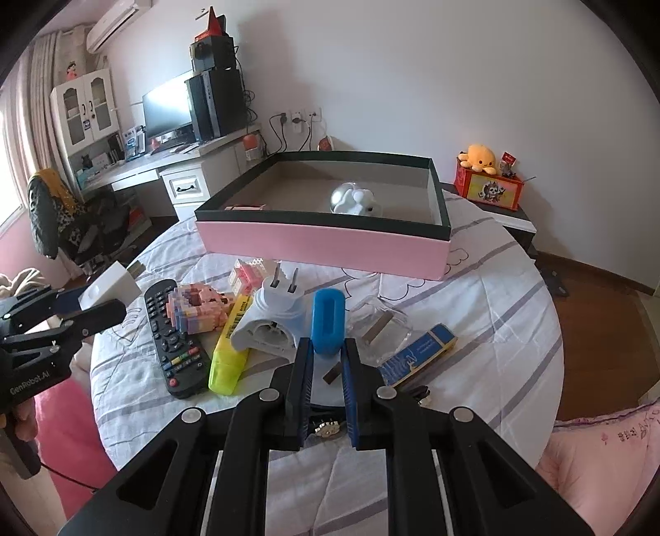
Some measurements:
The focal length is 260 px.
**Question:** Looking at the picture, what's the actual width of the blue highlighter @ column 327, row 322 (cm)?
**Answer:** Probably around 1.5 cm.

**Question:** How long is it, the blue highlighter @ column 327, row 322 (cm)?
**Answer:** 3.3 cm, roughly.

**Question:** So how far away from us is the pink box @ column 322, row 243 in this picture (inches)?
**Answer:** Looks like 9.5 in.

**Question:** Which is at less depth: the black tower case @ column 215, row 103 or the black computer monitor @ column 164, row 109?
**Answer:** The black tower case is in front.

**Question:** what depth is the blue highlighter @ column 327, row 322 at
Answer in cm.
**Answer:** The depth is 11.5 cm.

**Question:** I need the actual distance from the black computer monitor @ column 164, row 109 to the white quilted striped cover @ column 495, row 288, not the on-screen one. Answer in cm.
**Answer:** 181.3 cm

